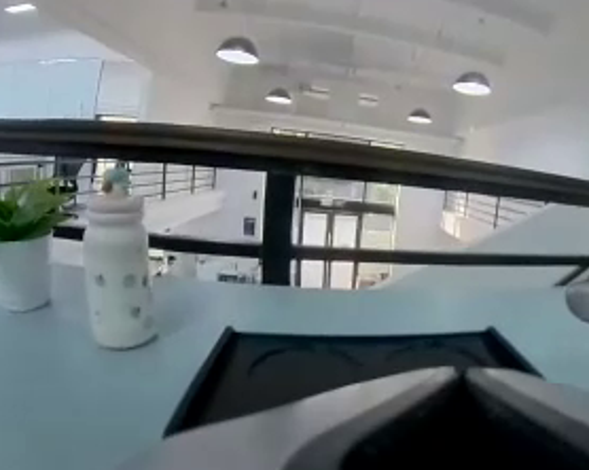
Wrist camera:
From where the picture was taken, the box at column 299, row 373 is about twenty-five centimetres away.
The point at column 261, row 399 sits twenty-two centimetres from the camera.
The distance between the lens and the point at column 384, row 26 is four hundred twenty-three centimetres.
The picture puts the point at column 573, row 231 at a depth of one hundred seventy-five centimetres.
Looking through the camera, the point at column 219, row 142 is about sixty-seven centimetres away.
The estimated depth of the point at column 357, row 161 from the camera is sixty-five centimetres.
